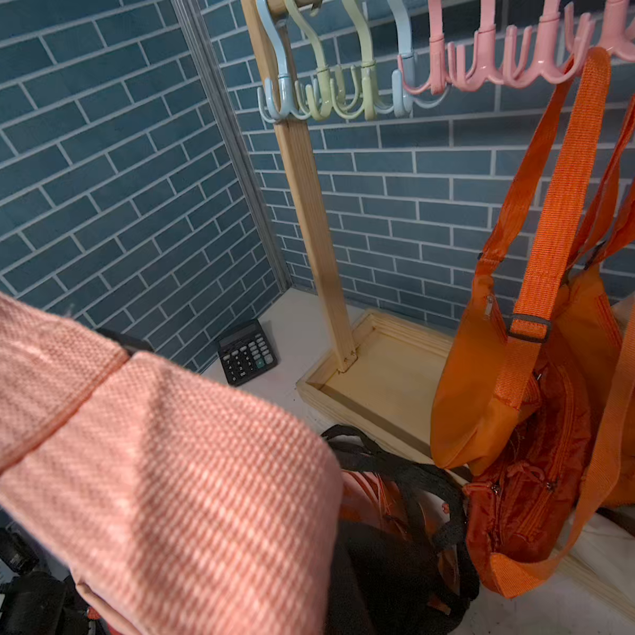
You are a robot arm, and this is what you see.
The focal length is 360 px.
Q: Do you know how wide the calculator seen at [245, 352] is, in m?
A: 0.117 metres
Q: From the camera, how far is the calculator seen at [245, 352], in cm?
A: It's 82.6 centimetres away.
